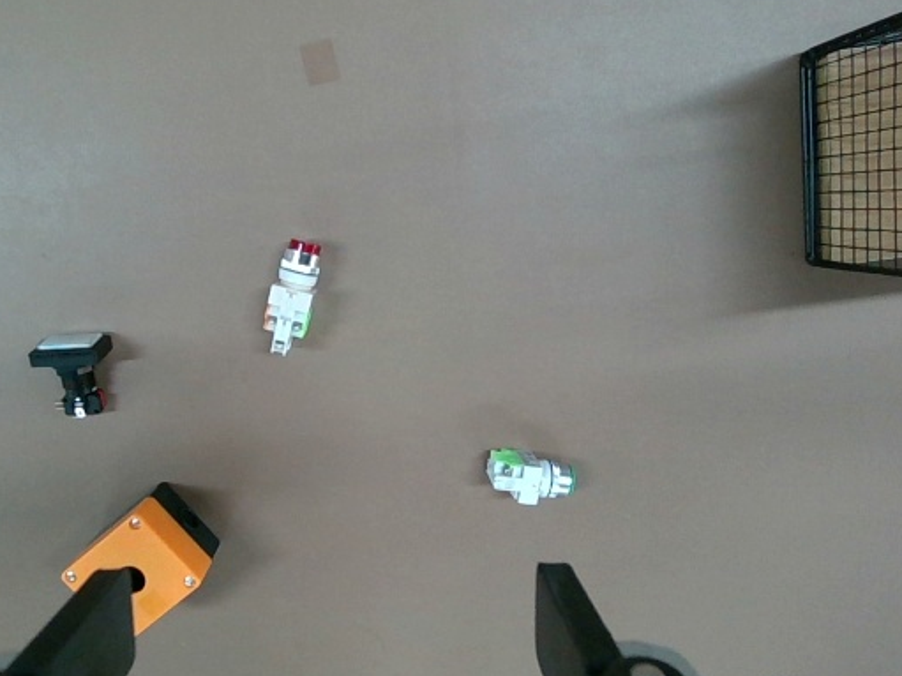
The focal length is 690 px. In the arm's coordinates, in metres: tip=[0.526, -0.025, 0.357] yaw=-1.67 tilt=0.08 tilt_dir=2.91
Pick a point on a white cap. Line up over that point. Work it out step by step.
White cap: at (76, 369)
Where the gripper would land: (373, 322)
Offset right in the picture ~ -0.217 m
Offset up in the picture ~ -0.026 m
Picture right, in the arm's axes = (cos(yaw), sin(yaw)) = (cos(-1.67), sin(-1.67)) = (-0.099, -0.995)
Picture up, in the arm's axes = (-sin(yaw), cos(yaw)) = (0.995, -0.099)
Move = offset right * picture right + offset up * picture up = -0.217 * (-0.099, -0.995) + (-0.026) * (0.995, -0.099) = (-0.004, 0.218) m
New position = tip + move = (0.526, -0.025) + (-0.004, 0.218) = (0.522, 0.193) m
Distance to move = sqrt((-0.004)**2 + 0.218**2) = 0.218 m
Lined up already (within 0.02 m)? 0.218 >= 0.02, so no
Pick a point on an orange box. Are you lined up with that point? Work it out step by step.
Orange box: at (143, 551)
Where the gripper would land: (373, 322)
Offset right in the picture ~ -0.165 m
Offset up in the picture ~ -0.151 m
Picture right, in the arm's axes = (cos(yaw), sin(yaw)) = (cos(-1.67), sin(-1.67)) = (-0.099, -0.995)
Picture up, in the arm's axes = (-sin(yaw), cos(yaw)) = (0.995, -0.099)
Move = offset right * picture right + offset up * picture up = -0.165 * (-0.099, -0.995) + (-0.151) * (0.995, -0.099) = (-0.134, 0.179) m
New position = tip + move = (0.526, -0.025) + (-0.134, 0.179) = (0.392, 0.154) m
Distance to move = sqrt((-0.134)**2 + 0.179**2) = 0.224 m
Lined up (within 0.02 m)? 0.224 >= 0.02, so no
